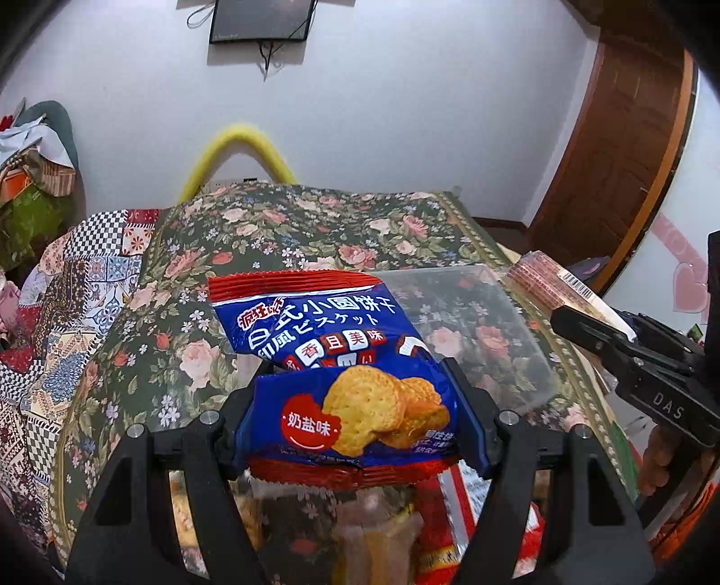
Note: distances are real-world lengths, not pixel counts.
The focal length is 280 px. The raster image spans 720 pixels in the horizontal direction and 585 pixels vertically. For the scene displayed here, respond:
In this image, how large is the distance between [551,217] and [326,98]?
5.852 ft

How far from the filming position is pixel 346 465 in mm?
74

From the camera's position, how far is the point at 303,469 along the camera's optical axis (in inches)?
2.96

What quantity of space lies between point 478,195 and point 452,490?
1.896 metres

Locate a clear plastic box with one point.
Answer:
(473, 333)

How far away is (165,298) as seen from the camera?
277 mm

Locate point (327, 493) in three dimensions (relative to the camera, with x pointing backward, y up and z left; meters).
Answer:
(-0.174, -0.160, 0.027)

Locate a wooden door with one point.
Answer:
[621,158]

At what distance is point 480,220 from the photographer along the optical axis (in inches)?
73.46

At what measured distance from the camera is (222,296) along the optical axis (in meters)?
0.103

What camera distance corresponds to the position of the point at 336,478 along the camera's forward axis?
0.075 meters

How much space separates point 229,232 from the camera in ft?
1.215

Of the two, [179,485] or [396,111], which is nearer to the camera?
[179,485]

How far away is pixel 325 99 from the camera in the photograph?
1012mm

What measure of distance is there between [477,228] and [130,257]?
840 millimetres

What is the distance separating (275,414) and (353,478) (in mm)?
34

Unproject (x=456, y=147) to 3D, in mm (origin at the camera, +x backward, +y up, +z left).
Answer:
(-1379, 828, -552)

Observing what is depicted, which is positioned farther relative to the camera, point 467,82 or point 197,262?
point 467,82

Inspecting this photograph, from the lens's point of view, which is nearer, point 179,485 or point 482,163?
point 179,485
